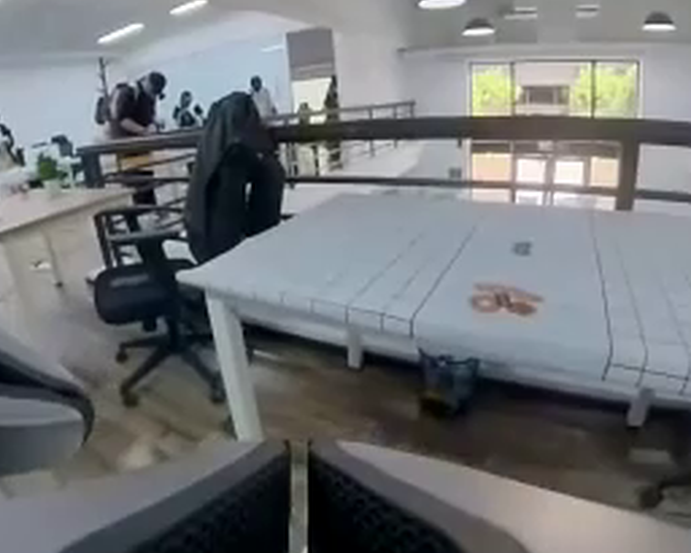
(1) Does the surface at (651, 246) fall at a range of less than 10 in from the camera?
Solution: No
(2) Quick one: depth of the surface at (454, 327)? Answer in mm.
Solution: 632 mm
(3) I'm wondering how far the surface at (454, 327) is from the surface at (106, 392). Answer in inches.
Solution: 60.7 in
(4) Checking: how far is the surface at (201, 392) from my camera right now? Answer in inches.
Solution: 62.4 in
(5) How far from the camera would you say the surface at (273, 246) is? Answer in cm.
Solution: 99.9 cm
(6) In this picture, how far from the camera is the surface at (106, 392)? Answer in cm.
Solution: 154.4 cm
